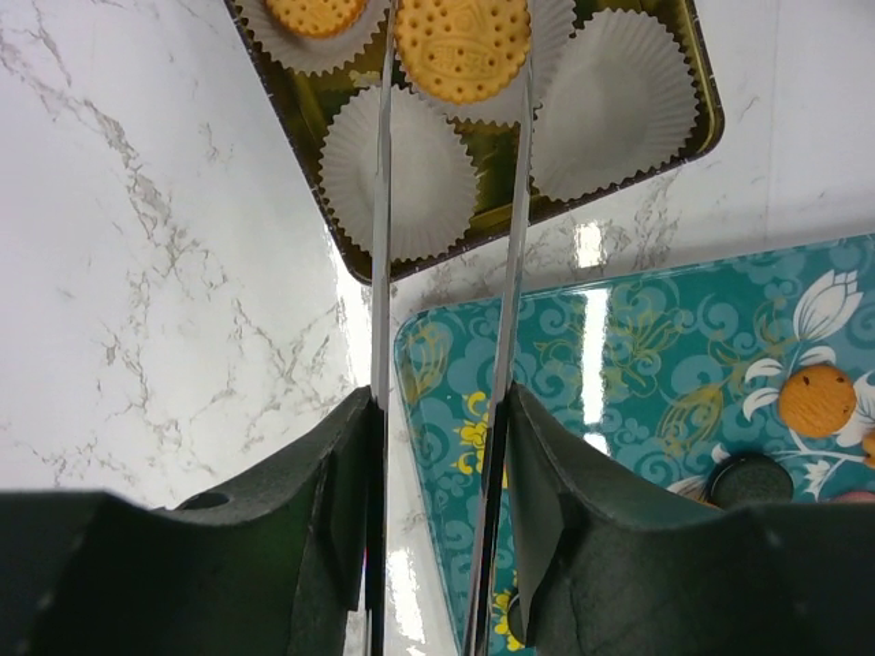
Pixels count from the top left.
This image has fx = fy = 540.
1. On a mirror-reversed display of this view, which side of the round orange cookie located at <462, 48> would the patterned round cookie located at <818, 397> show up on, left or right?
Left.
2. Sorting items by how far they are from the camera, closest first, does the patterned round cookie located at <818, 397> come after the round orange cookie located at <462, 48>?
Yes.
